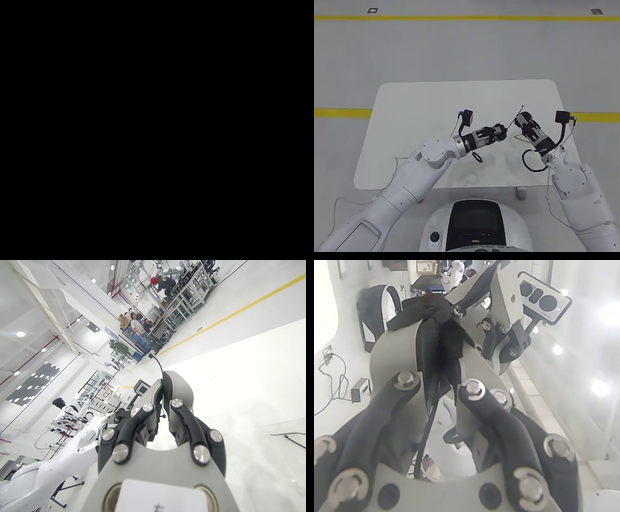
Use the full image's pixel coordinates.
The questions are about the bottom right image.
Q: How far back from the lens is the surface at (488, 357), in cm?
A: 18.7 centimeters
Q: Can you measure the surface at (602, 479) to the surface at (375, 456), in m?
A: 6.050 meters
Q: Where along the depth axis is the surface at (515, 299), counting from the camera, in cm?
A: 15.6 centimeters
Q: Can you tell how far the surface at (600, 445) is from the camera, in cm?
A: 533.0 centimeters
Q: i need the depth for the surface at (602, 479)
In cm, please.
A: 532.3 centimeters
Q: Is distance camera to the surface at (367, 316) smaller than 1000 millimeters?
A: No
